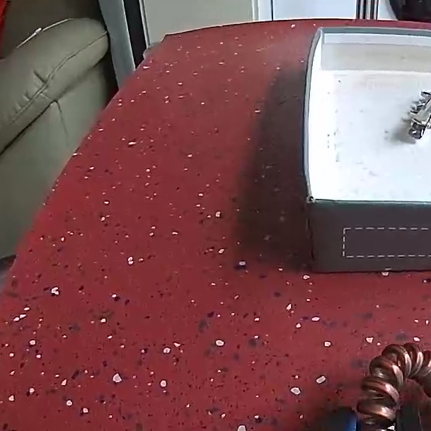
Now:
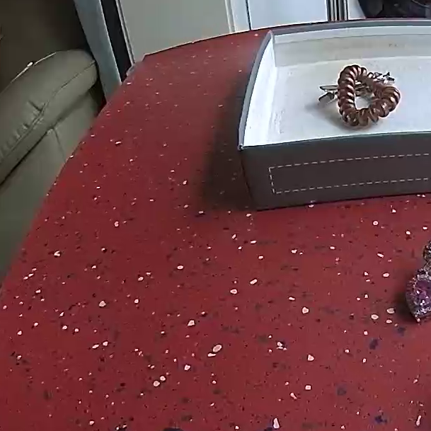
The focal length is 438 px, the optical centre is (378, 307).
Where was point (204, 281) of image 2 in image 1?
[254, 370]
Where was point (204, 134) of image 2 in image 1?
[239, 149]
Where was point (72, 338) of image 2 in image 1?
[80, 421]
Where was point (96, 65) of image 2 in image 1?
[108, 37]
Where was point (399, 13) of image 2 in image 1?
[430, 13]
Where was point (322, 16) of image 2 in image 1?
[352, 8]
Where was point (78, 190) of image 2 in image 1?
[82, 204]
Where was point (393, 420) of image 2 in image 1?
out of view
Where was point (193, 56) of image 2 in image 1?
[221, 44]
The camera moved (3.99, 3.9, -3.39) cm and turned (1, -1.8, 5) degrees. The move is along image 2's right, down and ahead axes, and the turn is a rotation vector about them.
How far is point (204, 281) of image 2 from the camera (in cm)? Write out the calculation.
In image 1: (254, 370)
Lens distortion: too large to triangulate
Depth by eye ≈ 18.1 cm
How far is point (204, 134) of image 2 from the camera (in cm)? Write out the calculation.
In image 1: (239, 149)
Lens distortion: too large to triangulate
Depth by eye ≈ 26.7 cm
